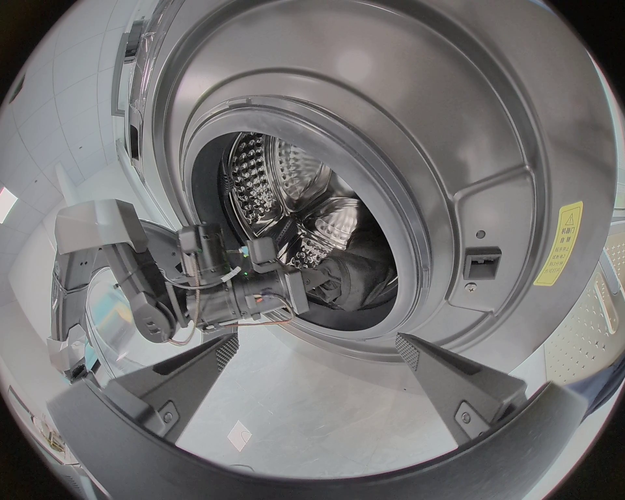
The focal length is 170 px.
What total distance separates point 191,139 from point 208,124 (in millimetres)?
41

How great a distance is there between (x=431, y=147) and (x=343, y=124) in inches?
1.71

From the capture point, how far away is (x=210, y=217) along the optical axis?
0.247 metres

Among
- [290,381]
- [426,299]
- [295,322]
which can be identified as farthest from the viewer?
[290,381]

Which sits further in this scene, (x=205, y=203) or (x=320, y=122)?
(x=205, y=203)

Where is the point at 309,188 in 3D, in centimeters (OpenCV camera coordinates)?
(-1.1, -16.7, 45.6)

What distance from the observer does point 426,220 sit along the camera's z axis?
0.269 ft

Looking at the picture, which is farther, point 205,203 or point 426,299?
point 205,203

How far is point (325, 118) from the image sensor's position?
0.237 feet

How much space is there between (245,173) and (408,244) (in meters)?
0.446

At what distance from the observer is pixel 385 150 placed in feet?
0.234

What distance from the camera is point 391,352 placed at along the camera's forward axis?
208 mm

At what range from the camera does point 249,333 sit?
0.766 meters

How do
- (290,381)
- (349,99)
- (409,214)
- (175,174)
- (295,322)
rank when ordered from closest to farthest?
(349,99)
(409,214)
(175,174)
(295,322)
(290,381)

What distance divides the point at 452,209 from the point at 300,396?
2.070 ft

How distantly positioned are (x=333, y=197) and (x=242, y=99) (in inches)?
14.39

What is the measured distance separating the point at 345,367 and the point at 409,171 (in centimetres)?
45.1

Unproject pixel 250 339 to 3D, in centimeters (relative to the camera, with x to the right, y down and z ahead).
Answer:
(-30.4, 44.3, 74.0)

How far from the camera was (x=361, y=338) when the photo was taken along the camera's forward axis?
213mm

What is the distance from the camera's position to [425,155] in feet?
0.208

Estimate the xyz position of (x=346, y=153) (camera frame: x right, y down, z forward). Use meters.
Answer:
(0.017, -0.048, 0.078)

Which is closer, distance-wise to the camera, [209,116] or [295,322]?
[209,116]

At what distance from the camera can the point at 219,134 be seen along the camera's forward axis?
104mm
